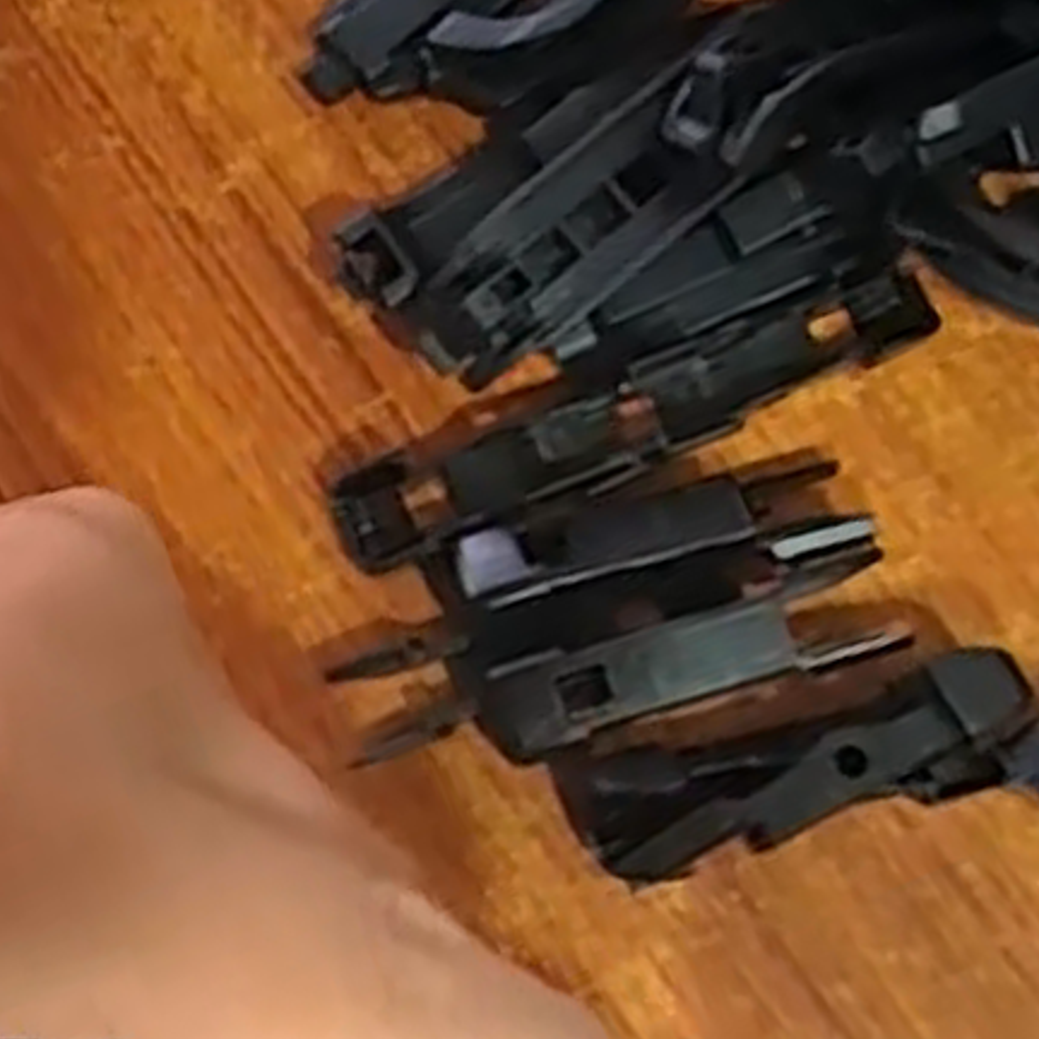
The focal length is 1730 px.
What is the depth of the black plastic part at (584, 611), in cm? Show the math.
Edges: (329, 682), (868, 518)
Actual size ≈ 7.5 cm
Size in pixels = √((868 − 329)² + (682 − 518)²) = 563 px
Depth = focal length × actual size ÷ size in pixels = 1730 × 7.5 ÷ 563 = 23.0 cm
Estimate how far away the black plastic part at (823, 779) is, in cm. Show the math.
Edges: (573, 831), (1036, 698)
Actual size ≈ 6.2 cm
Size in pixels = √((1036 − 573)² + (831 − 698)²) = 482 px
Depth = focal length × actual size ÷ size in pixels = 1730 × 6.2 ÷ 482 = 22.3 cm
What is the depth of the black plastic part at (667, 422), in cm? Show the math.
Edges: (334, 530), (929, 299)
Actual size ≈ 8.9 cm
Size in pixels = √((929 − 334)² + (530 − 299)²) = 638 px
Depth = focal length × actual size ÷ size in pixels = 1730 × 8.9 ÷ 638 = 24.1 cm
